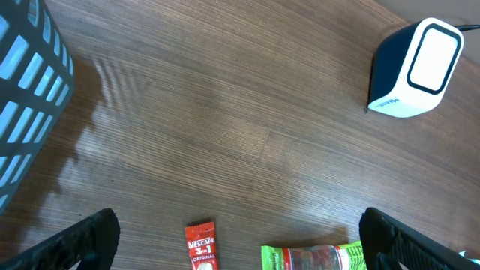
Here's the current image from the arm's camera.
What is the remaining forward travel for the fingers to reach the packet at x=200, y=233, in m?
Approximately 0.134 m
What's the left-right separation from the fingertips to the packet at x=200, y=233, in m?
Left by 0.047 m
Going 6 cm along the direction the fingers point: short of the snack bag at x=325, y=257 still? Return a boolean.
True
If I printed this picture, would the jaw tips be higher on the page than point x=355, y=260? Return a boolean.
True
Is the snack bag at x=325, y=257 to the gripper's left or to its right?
Right
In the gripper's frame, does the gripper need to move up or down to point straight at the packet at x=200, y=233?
Down
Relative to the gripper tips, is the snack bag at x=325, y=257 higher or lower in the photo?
Lower
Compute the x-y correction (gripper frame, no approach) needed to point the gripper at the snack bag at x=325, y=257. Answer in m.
Right by 0.113 m, then down by 0.215 m
